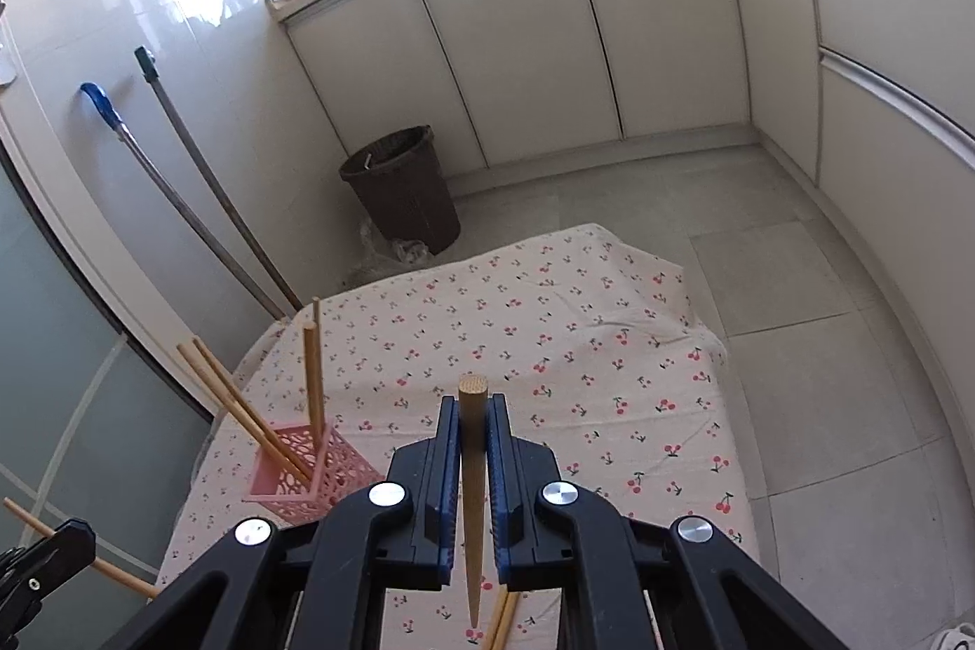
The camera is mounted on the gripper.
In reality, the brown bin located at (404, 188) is 21.7 cm wide.
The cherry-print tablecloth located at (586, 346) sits 41.2 cm from the camera.
